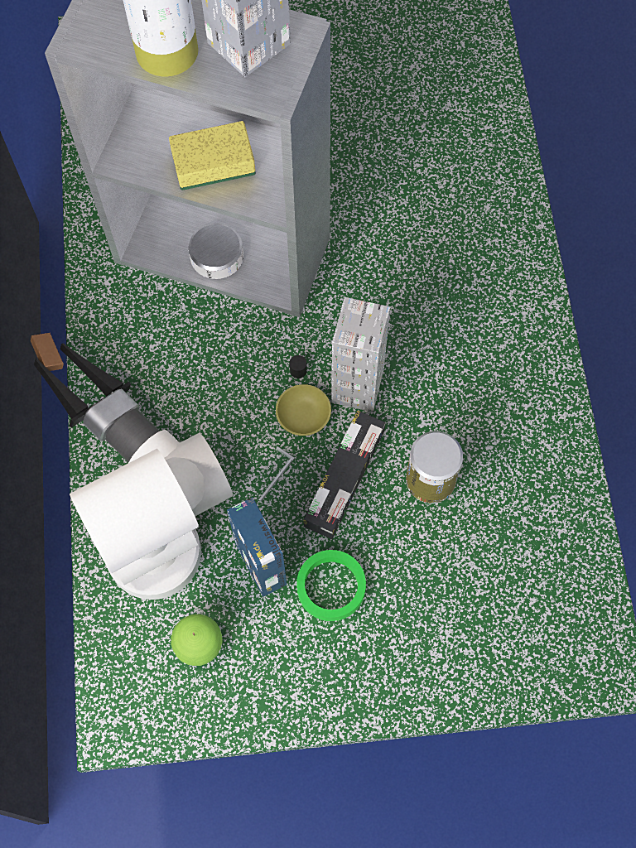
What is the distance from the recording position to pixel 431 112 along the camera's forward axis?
2.008m

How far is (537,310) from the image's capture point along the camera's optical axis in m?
1.865

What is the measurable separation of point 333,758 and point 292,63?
4.458 ft

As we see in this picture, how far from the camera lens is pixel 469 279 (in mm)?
1887

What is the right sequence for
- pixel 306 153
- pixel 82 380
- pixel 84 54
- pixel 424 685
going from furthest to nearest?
pixel 82 380, pixel 424 685, pixel 306 153, pixel 84 54

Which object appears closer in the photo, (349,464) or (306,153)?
(306,153)

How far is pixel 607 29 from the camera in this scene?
2.901m

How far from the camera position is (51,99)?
283.5 centimetres

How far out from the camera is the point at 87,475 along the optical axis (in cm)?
176.7

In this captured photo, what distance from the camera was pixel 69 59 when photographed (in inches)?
56.31

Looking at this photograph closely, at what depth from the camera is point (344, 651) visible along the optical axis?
5.466ft

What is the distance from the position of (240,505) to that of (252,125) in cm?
54.7

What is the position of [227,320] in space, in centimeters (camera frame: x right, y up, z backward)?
(-14.3, 16.3, -186.3)

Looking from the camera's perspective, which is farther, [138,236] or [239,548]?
[138,236]

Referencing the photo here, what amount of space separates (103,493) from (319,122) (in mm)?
581

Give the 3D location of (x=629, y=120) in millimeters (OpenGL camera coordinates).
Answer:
(737, 717, -2800)

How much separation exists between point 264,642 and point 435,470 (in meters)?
0.341
